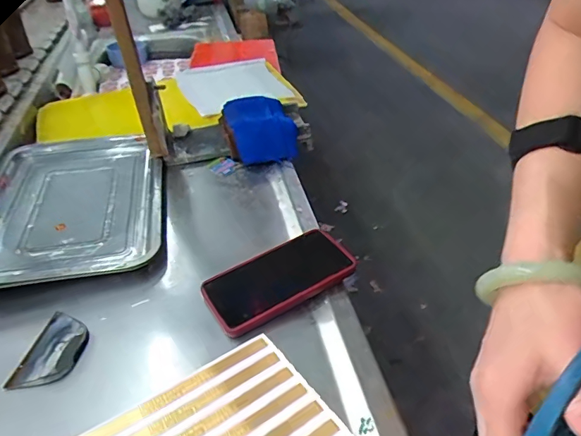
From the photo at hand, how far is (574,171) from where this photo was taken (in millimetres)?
316

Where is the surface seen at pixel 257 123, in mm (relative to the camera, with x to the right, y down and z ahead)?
(-55, -157, 717)

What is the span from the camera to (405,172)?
2.21 meters

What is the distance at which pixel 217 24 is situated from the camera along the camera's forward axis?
159.1 cm

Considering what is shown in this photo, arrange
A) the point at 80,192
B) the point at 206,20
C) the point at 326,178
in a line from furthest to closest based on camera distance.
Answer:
the point at 326,178
the point at 206,20
the point at 80,192

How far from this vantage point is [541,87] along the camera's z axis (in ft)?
1.14

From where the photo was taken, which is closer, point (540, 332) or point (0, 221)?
point (540, 332)

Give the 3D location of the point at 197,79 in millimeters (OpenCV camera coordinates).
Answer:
(-217, -321, 989)

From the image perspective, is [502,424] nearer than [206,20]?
Yes

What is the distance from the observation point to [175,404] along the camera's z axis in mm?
262

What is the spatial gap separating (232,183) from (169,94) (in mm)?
380

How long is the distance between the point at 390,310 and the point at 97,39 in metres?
1.21

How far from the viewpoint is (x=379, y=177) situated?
2035 mm

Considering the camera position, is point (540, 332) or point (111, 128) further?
point (111, 128)

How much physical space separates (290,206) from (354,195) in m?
1.29

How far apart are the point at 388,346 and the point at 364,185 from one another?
82.7cm

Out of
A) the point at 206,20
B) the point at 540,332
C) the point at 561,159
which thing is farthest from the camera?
the point at 206,20

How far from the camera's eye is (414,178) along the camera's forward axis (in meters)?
2.21

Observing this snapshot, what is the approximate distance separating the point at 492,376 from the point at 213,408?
17.2 cm

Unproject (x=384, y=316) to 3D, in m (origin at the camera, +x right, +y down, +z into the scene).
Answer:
(0.296, 0.311, 1.385)

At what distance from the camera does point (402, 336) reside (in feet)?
4.31

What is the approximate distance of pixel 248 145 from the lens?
695 millimetres

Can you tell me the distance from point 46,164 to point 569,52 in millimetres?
711
